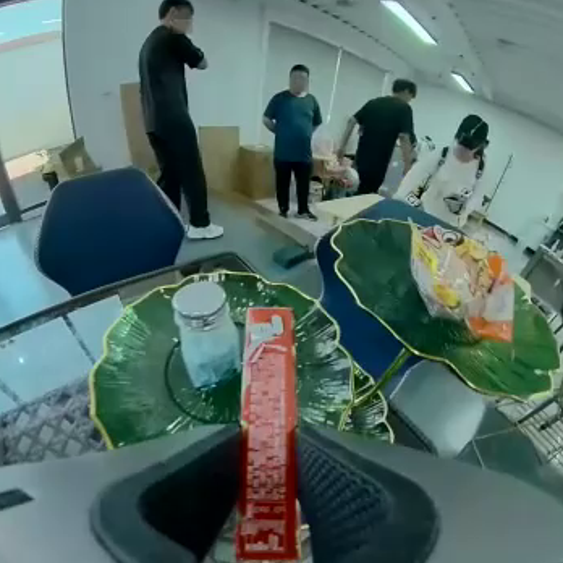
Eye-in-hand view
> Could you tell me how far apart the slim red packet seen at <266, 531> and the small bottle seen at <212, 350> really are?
~10.7 cm.
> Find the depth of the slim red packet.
~8.9 cm.
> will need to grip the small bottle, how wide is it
~3.7 cm.
